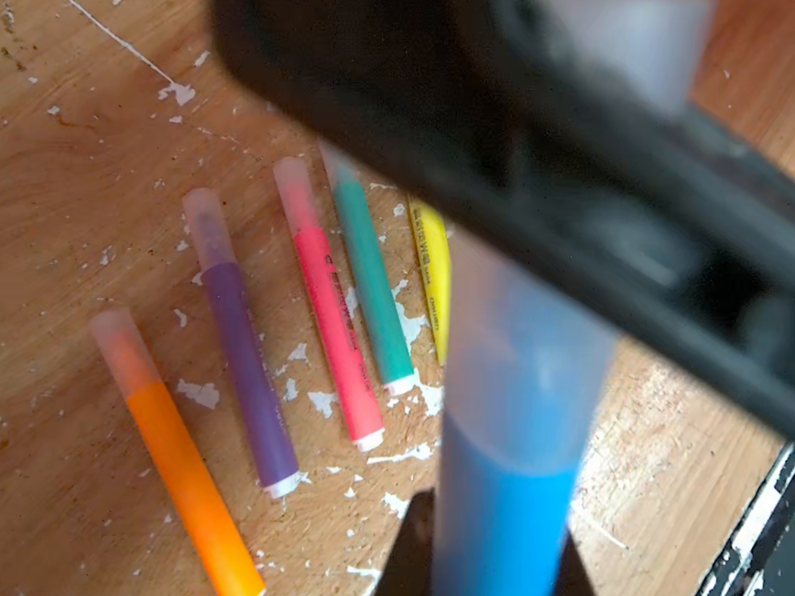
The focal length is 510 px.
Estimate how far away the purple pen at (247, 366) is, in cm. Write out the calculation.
Actual size ≈ 13.6 cm
Edge pixels: (196, 189), (285, 494)
Size in pixels = sqrt((285 - 196)^2 + (494 - 189)^2) = 318 px
Depth = focal length * actual size / size in pixels = 510 * 13.6 / 318 = 21.8 cm
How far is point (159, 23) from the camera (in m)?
0.269
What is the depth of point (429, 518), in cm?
8.8
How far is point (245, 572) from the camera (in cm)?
20.9
